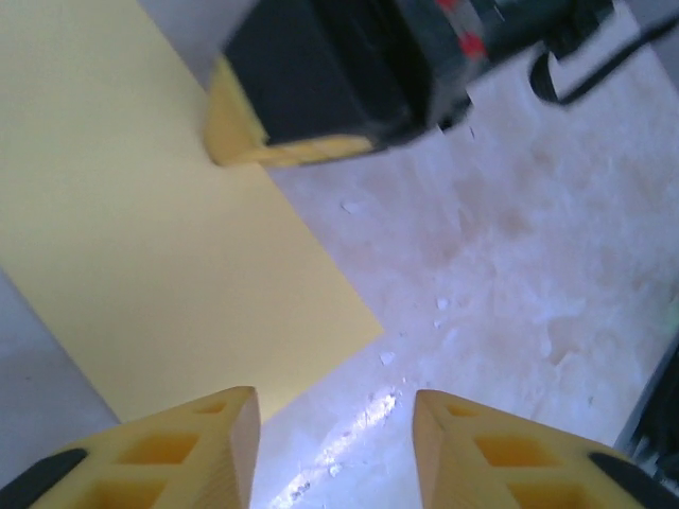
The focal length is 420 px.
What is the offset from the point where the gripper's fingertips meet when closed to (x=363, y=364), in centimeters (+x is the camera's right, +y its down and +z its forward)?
(1.4, 1.6, 10.5)

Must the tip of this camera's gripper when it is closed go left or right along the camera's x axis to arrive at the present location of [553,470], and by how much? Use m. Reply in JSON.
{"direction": "right", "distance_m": 0.031}

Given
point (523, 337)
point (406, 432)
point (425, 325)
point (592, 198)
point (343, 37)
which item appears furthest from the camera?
point (592, 198)

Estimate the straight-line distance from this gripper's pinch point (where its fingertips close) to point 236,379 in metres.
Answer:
0.088

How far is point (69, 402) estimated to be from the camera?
5.70 inches

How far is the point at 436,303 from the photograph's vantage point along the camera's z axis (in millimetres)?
227

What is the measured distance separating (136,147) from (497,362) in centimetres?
21.5

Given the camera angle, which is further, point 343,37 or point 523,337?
point 523,337

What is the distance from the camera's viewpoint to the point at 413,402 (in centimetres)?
20.6

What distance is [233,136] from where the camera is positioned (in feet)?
0.486

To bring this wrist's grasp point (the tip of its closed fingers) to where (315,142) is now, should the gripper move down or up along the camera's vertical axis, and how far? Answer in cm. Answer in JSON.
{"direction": "up", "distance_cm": 7.3}

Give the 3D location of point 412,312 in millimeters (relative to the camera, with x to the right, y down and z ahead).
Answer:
(42, 28, 218)

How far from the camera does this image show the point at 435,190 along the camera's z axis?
0.247 m

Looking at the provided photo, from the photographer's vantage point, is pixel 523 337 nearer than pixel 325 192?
No

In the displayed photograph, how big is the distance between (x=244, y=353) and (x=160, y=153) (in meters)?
0.093

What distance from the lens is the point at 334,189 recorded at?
8.47 inches

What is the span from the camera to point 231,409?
0.262ft

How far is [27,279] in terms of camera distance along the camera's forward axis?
0.485 ft

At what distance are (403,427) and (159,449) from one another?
0.150 meters

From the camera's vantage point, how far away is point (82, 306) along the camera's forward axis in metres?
0.153

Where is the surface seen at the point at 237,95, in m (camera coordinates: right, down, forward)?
(-0.032, -0.054, 0.137)

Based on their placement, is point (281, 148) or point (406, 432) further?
point (406, 432)

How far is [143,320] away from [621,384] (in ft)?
0.987

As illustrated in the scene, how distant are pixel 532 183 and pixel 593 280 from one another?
8.2 cm

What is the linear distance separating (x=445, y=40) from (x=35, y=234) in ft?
0.502

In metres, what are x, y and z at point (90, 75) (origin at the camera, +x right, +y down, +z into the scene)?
(-0.102, -0.077, 0.174)

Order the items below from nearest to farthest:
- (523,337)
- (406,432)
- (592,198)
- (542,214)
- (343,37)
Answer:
(343,37) < (406,432) < (523,337) < (542,214) < (592,198)
